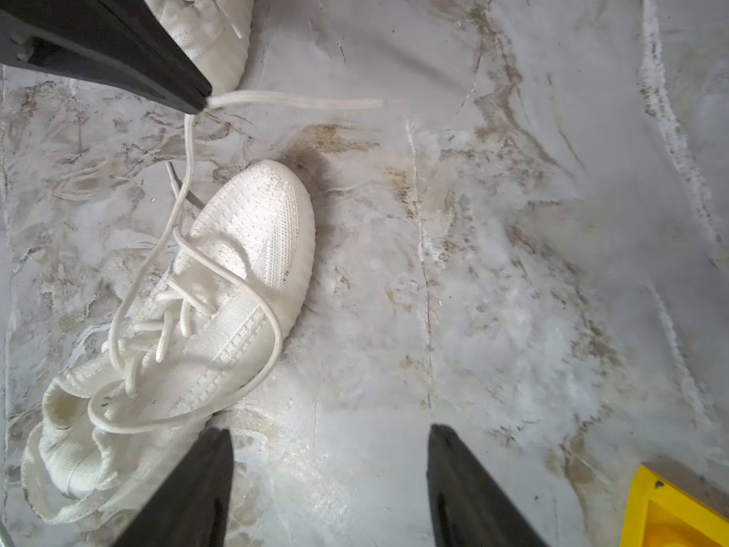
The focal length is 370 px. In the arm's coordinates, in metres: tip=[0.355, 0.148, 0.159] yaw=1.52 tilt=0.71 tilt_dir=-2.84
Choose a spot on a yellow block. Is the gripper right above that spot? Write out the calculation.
Yellow block: pixel (669, 520)
Going straight down, the gripper lands at: (397, 368)
Offset right in the picture ≈ 0.124 m
Offset up in the picture ≈ -0.055 m
Picture right, in the arm's axes = (cos(yaw), sin(yaw)) = (cos(1.52), sin(1.52)) = (0.051, 0.999)
Picture up, in the arm's axes = (-sin(yaw), cos(yaw)) = (-0.999, 0.051)
Move = offset right × picture right + offset up × picture up = 0.124 × (0.051, 0.999) + (-0.055) × (-0.999, 0.051) = (0.061, 0.121) m
Goal = tip + move = (0.355, 0.148) + (0.061, 0.121) = (0.416, 0.269) m
Length of the move = √(0.061² + 0.121²) = 0.136 m
Lined up (within 0.02 m)? 0.136 ≥ 0.02, so no
